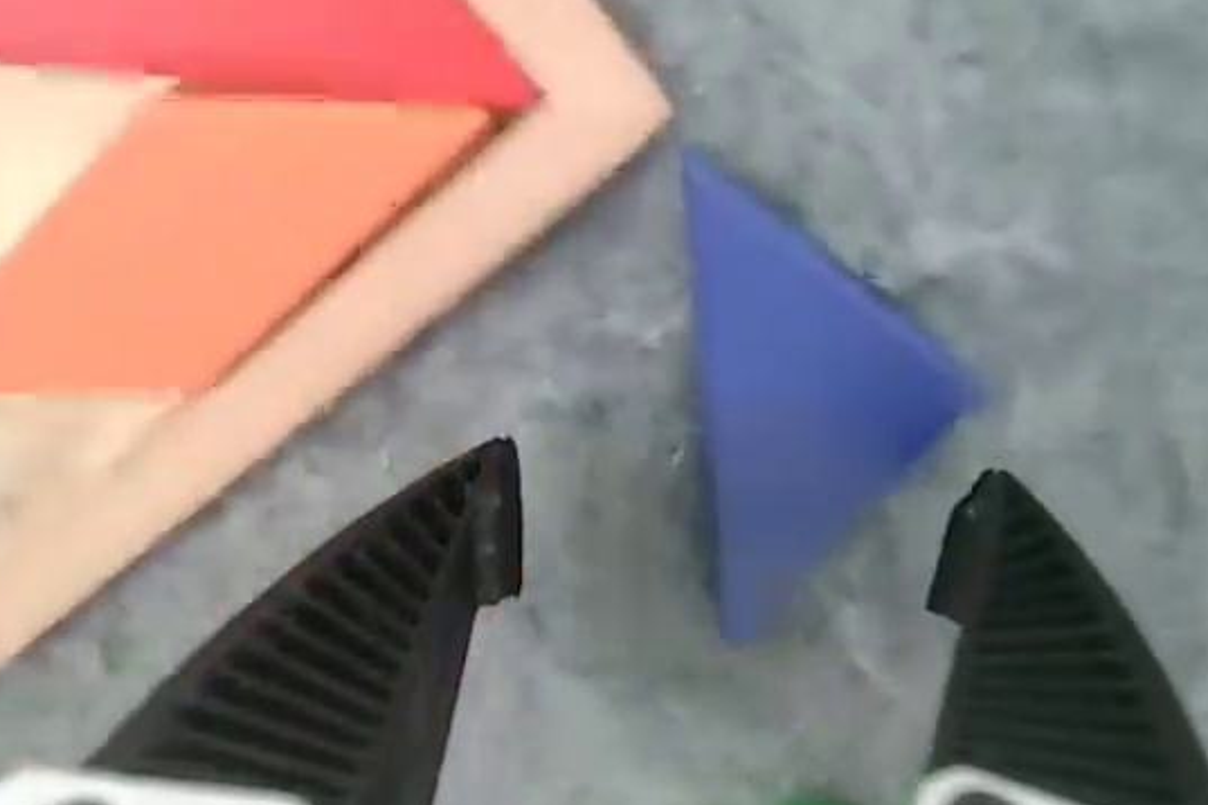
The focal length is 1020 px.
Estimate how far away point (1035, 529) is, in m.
0.11
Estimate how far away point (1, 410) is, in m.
0.13
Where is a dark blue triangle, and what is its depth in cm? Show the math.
Position in the image: (790, 385)
Edges: (695, 395), (974, 380)
Apparent size = √((974 − 695)² + (395 − 380)²) = 279 px
Physical size ≈ 3.7 cm
Depth = focal length × physical size ÷ apparent size = 1020 × 3.7 ÷ 279 = 13.5 cm
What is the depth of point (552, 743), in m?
0.16
